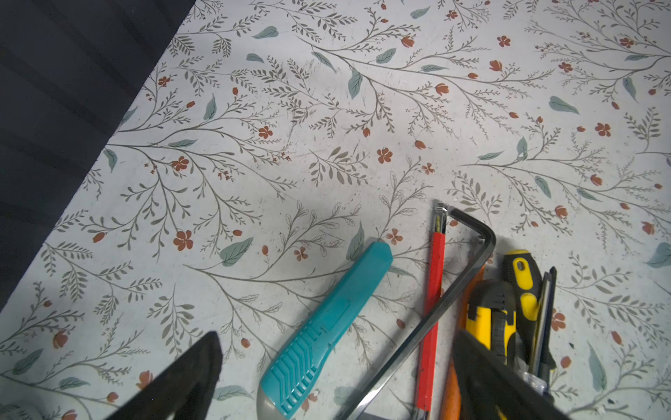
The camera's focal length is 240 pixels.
Question: On a centred gripper, which side is a bumper pad against the black hex key at (472,262) least needed, right or left?
Answer: left

Question: In photo terms, if a rope tied to the black hex key at (472,262) is pulled rightwards, does the black hex key at (472,262) move away from the centre or toward the centre?
Answer: away from the centre

